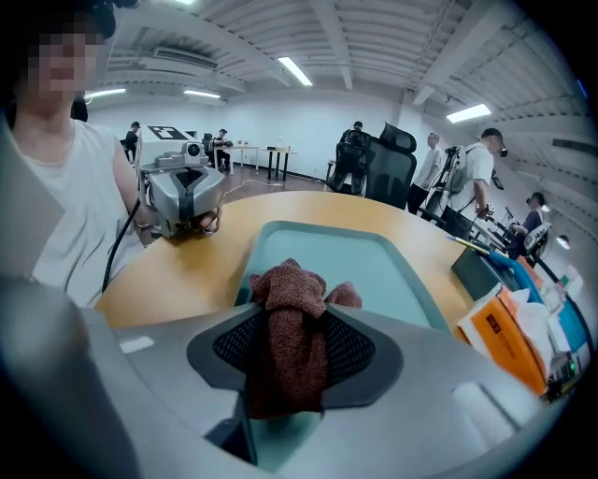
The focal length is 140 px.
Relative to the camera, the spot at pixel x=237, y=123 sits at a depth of 381.4 centimetres.
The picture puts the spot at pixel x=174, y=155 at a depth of 13.4 centimetres.
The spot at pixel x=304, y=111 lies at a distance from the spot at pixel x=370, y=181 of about 372.2 centimetres.
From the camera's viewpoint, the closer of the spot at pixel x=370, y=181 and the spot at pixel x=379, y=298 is the spot at pixel x=379, y=298.
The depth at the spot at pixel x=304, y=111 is 313.3 centimetres.
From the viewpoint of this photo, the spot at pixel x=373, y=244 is 25.5 centimetres away.
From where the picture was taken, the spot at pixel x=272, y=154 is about 347.9 centimetres away.
